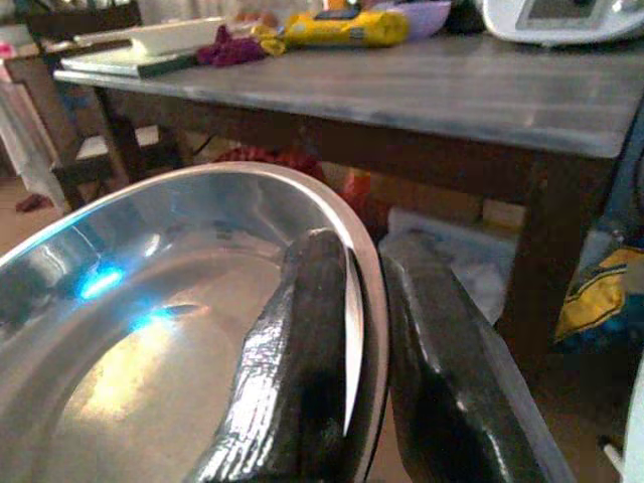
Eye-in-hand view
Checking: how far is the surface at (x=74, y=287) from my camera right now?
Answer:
178 millimeters
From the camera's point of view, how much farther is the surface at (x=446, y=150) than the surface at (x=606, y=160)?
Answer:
93 millimeters
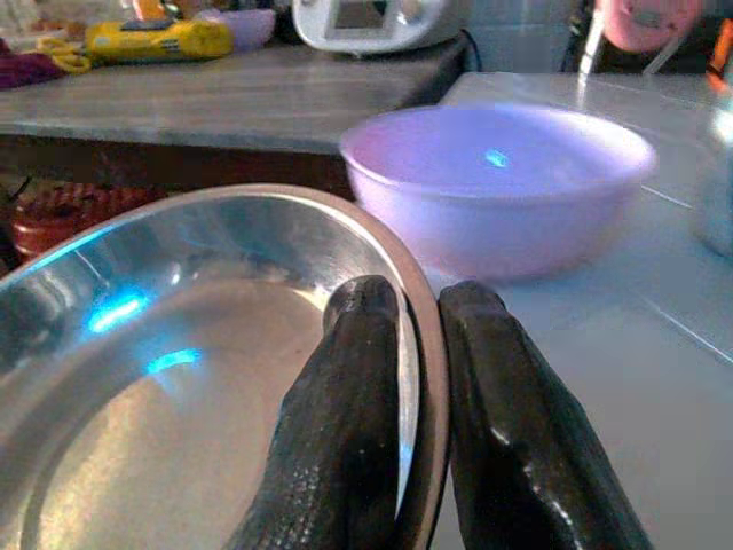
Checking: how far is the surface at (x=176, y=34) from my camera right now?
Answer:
834 millimeters
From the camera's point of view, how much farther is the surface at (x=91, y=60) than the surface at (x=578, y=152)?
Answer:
616 millimeters
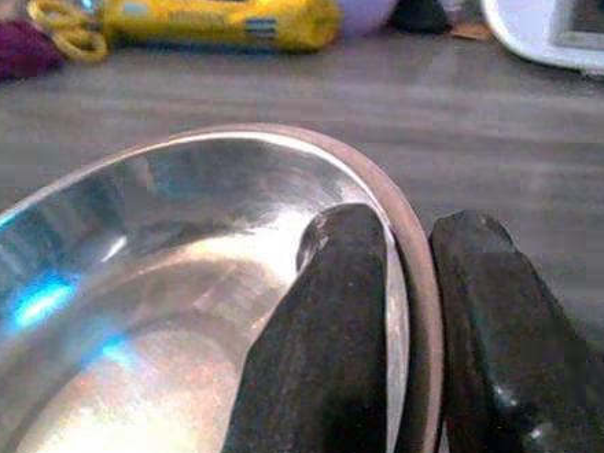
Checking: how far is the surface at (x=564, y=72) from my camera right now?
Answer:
553 millimeters
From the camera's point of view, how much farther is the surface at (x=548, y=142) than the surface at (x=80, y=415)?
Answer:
234 millimeters
